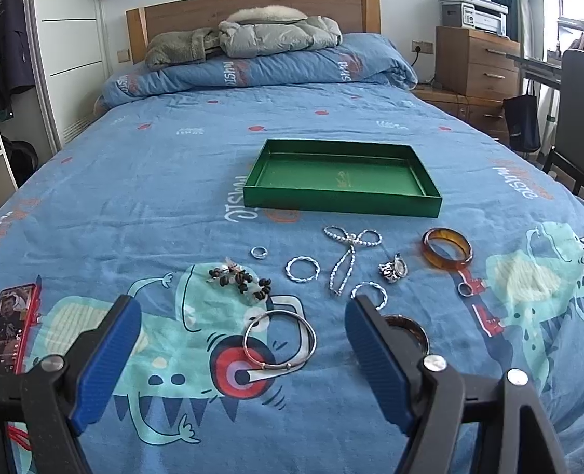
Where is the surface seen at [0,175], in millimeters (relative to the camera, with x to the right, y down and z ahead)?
(-1221, -239, 911)

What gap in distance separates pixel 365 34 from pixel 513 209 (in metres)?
1.528

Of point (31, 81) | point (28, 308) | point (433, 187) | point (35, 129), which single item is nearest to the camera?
point (28, 308)

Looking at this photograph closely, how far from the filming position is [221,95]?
119.8 centimetres

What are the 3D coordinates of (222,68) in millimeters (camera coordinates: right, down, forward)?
(-300, -769, 1287)

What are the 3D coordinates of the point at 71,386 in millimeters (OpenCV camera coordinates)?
(-53, 40, 60)

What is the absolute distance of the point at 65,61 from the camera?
1.153m

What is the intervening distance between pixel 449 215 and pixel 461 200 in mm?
66

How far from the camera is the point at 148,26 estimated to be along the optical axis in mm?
1485

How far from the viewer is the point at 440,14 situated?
1.632 m

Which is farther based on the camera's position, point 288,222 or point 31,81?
point 31,81

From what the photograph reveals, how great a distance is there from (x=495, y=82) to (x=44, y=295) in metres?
2.331

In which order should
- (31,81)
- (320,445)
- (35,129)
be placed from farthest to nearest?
(35,129) > (31,81) > (320,445)

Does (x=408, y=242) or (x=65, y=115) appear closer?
(x=408, y=242)

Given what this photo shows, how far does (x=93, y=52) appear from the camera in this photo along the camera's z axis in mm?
1428

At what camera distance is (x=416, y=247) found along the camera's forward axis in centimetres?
40.1

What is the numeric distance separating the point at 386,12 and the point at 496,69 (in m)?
0.801

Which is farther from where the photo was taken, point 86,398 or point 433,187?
point 433,187

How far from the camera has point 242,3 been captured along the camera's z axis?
1493 millimetres

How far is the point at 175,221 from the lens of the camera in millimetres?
450

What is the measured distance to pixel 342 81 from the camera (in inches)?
54.76

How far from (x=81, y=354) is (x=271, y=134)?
0.753m

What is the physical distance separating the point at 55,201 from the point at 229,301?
47.2 cm
